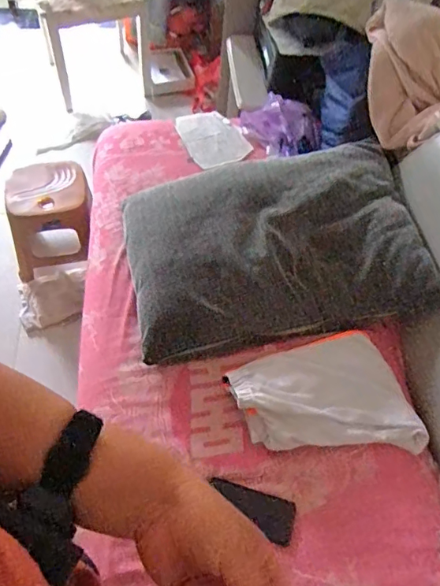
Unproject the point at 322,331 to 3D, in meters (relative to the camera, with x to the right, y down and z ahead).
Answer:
(0.214, 0.083, 1.037)

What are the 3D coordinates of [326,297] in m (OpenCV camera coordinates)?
(0.217, 0.010, 1.023)

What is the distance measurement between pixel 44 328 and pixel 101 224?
42.5 cm

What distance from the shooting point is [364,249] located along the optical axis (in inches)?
40.59

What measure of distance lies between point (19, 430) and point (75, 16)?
5.722ft

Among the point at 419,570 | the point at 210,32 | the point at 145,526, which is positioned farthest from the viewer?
the point at 210,32

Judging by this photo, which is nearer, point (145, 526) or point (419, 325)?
point (145, 526)

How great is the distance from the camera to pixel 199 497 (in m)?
0.320

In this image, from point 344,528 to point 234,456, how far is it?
0.731 feet

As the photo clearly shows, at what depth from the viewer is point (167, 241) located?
3.401 ft

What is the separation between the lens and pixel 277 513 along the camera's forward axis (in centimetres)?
83.5

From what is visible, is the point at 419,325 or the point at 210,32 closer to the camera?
the point at 419,325

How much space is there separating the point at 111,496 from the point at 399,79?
1162 millimetres

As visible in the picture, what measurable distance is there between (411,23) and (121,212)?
0.768m

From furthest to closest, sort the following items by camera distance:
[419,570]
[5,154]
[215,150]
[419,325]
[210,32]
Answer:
1. [210,32]
2. [5,154]
3. [215,150]
4. [419,325]
5. [419,570]

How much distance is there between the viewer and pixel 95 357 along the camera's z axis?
101.1cm

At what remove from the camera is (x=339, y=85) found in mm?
1238

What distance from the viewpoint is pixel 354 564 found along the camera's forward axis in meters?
0.808

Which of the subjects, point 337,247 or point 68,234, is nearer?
point 337,247

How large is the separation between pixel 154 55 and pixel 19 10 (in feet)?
2.576

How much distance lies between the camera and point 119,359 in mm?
992

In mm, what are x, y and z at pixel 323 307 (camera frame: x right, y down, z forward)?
(213, 32, 1026)

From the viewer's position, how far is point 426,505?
2.892ft
